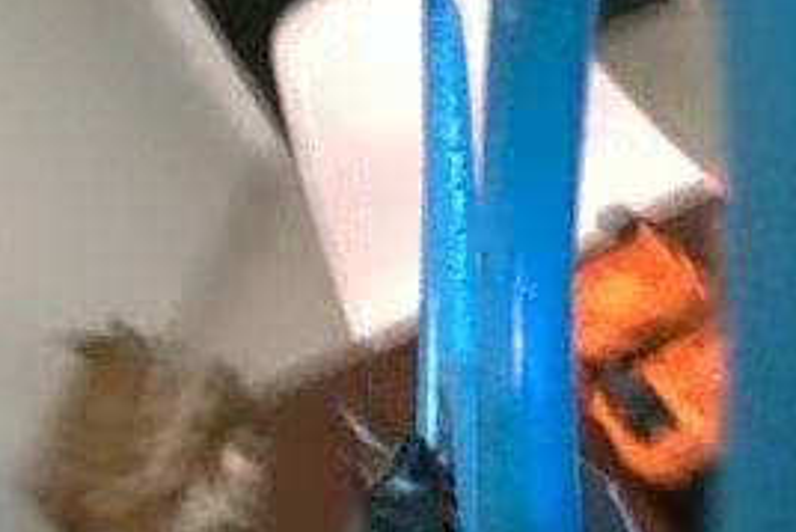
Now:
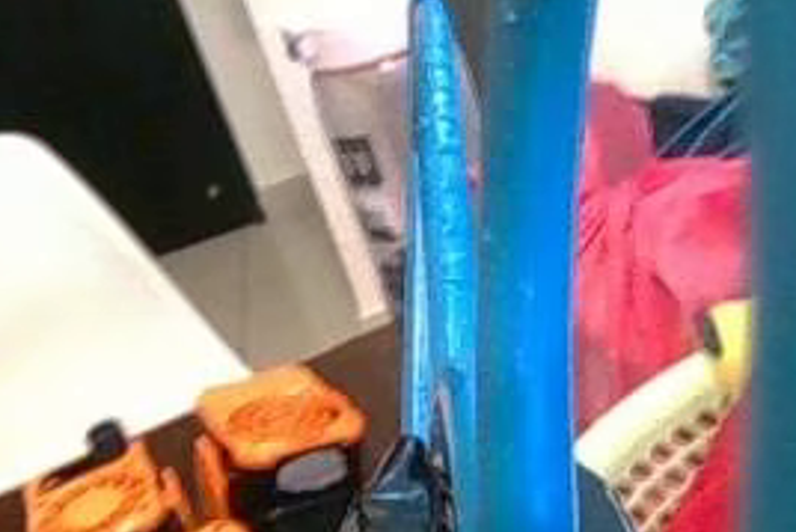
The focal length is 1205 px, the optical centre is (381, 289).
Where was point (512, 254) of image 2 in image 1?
moved
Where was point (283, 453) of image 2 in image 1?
out of view
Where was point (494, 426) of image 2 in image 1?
on the gripper
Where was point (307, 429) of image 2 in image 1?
out of view
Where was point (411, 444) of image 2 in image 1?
on the gripper
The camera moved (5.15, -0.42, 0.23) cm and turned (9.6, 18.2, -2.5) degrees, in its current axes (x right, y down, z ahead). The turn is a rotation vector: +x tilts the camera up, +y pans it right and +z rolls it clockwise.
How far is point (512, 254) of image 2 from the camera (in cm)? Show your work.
In image 1: it moved, so can't triangulate
Depth ≈ 7.0 cm
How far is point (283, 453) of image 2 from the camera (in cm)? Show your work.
In image 1: out of view, so can't triangulate
Depth ≈ 48.9 cm
